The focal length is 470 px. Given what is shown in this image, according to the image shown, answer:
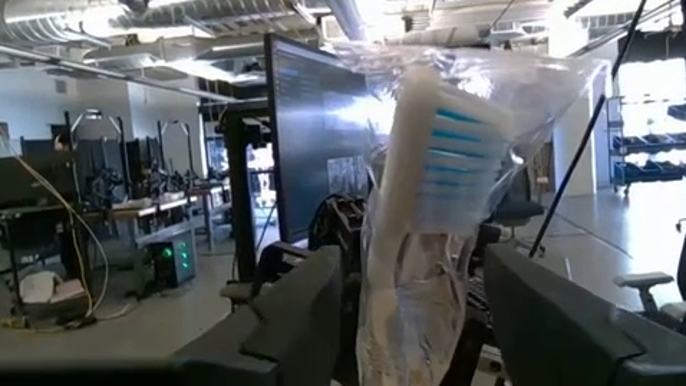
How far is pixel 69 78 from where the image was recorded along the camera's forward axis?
548.5 centimetres

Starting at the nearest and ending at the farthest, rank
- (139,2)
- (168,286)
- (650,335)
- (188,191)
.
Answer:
1. (650,335)
2. (139,2)
3. (168,286)
4. (188,191)

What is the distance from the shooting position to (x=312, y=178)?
1.031 m

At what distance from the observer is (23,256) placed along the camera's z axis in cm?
421.4

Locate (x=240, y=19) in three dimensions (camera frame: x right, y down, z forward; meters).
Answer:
(-0.956, -1.624, 4.346)

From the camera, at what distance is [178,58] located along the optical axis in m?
5.201

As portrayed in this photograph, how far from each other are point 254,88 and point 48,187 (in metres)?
2.490

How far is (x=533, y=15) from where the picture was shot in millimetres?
4633

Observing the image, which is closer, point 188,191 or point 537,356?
point 537,356

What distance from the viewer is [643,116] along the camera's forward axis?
5015mm

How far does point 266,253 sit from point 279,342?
0.222 m

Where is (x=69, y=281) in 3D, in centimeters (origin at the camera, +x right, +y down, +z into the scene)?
(-245.8, 80.0, 431.3)

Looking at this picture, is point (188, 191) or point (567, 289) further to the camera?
point (188, 191)

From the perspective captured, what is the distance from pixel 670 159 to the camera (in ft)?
16.480

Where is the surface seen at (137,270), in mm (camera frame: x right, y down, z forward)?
(-1991, 749, 4619)

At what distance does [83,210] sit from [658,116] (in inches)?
234.84

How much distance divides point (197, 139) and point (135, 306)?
7.194ft

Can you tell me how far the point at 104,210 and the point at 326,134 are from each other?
4.026m

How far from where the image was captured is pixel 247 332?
0.220 feet

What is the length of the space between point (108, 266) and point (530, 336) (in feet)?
16.811

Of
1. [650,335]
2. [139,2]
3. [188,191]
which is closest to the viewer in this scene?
[650,335]

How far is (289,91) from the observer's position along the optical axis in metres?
0.986

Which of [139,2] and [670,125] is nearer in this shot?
[139,2]
